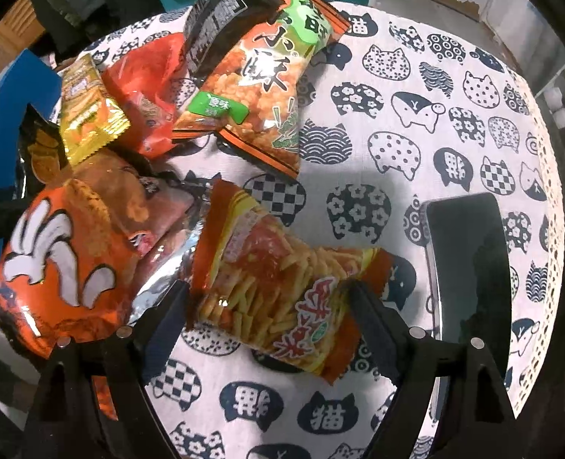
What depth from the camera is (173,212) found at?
0.394ft

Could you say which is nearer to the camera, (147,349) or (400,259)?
(147,349)

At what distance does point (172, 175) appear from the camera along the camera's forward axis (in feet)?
0.505

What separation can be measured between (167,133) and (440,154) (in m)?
0.196

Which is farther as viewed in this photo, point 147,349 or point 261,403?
point 261,403

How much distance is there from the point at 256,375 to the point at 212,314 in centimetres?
6.0

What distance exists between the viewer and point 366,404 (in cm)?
11.3

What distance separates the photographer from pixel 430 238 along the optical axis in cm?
12.5

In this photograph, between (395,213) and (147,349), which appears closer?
(147,349)

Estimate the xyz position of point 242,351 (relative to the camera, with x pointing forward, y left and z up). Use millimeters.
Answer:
(126, 23, -73)

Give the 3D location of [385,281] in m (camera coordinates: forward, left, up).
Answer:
(0.119, -0.057, -0.029)

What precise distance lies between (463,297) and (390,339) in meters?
0.092

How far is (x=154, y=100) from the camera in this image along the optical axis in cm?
13.1

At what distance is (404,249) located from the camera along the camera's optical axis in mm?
134

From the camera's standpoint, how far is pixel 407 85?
0.146 metres

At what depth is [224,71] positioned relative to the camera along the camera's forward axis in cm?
10.1

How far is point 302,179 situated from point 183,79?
0.143 meters

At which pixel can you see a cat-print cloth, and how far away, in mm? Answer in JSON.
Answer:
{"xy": [415, 92], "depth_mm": 145}
